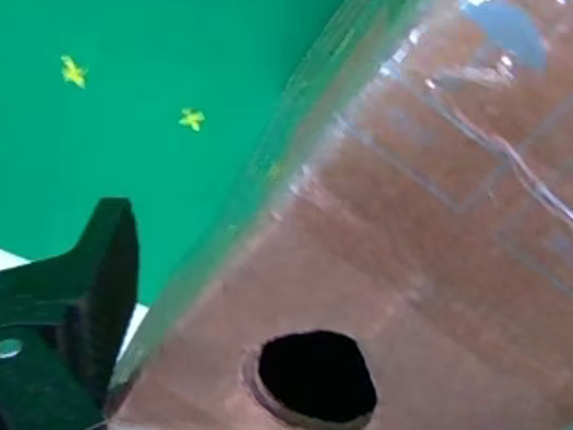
Prompt: From the camera, how far is the point at (279, 23)? Answer in centimeters. Number only.
Response: 33.9

Prompt: Any idea how far the point at (104, 2) is from the point at (242, 100)? Answer in centimeters. Number only.
Response: 7.5

Prompt: How far does the point at (242, 100) lie from the point of view of this shot? Answer in centimeters. Number only.
Response: 36.3

